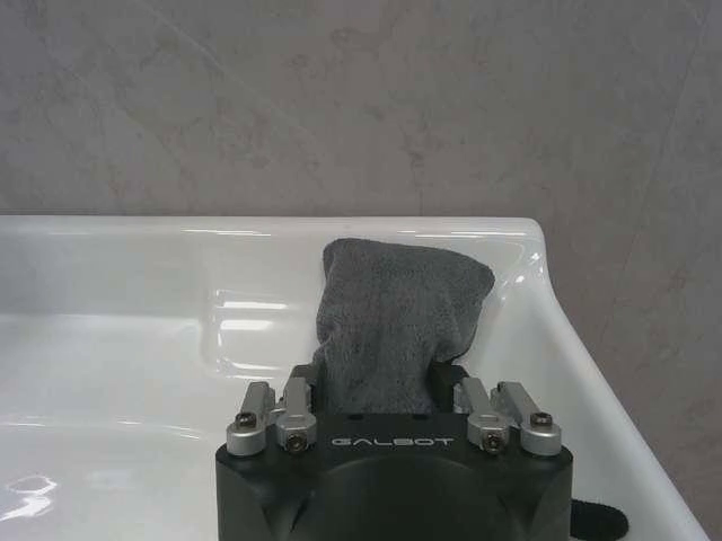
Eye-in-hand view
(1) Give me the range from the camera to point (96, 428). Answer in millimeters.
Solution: 235 millimeters or so.
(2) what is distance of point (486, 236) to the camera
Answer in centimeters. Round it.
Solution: 28 centimeters, roughly.
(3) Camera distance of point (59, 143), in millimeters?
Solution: It's 280 millimeters away.
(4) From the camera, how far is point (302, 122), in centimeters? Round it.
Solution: About 27 centimeters from the camera.
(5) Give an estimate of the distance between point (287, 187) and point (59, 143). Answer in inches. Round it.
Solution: Roughly 6 inches in a straight line.
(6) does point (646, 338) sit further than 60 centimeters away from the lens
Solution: No.
